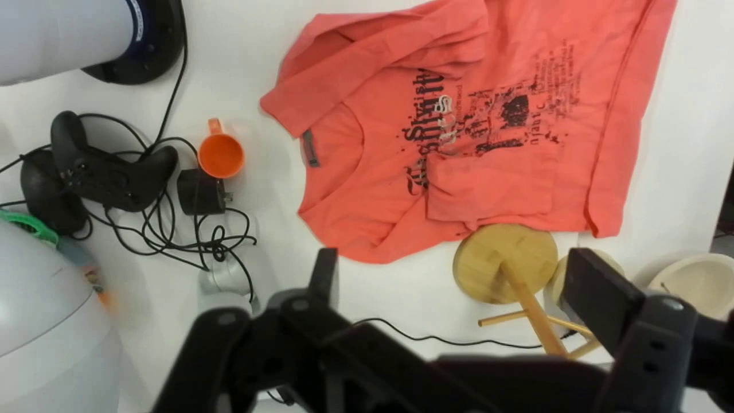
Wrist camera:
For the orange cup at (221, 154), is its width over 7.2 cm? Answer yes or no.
No

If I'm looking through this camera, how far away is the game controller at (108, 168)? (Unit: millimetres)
538 mm

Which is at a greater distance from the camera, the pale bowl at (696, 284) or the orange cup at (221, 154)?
The pale bowl

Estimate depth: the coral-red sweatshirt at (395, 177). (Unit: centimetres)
60.2 cm

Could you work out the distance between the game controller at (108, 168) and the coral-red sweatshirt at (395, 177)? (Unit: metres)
0.377 m

